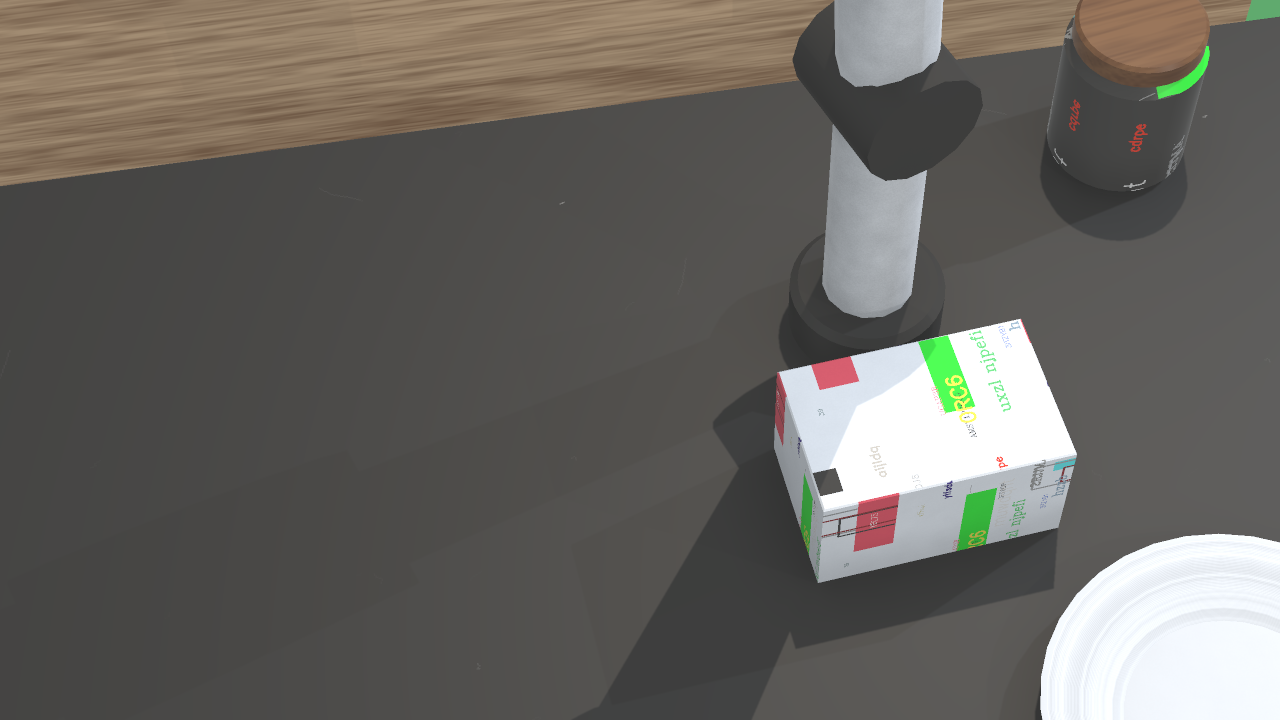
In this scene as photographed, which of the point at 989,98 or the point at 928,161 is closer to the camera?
the point at 928,161

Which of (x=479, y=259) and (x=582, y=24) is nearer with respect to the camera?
(x=479, y=259)

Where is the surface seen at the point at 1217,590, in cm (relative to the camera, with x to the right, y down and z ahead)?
(27.6, 11.0, 107.1)

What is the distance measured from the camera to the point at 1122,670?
41.46 inches

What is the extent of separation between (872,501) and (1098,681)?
0.137 m

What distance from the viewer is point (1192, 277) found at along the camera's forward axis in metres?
1.185

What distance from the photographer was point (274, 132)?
4.656 feet

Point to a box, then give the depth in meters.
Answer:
(921, 449), 1.048 meters

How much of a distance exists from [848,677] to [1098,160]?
1.062 ft

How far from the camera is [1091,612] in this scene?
1061mm

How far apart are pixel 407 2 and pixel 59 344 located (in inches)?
12.16

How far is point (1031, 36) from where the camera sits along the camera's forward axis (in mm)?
1451

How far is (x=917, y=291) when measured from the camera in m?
1.142

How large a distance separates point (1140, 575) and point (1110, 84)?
257 mm

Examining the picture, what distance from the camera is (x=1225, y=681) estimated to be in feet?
3.447

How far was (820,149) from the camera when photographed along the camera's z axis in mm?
1240

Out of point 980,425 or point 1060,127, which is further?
point 1060,127

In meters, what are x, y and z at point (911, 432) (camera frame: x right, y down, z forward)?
(0.128, 0.034, 1.053)
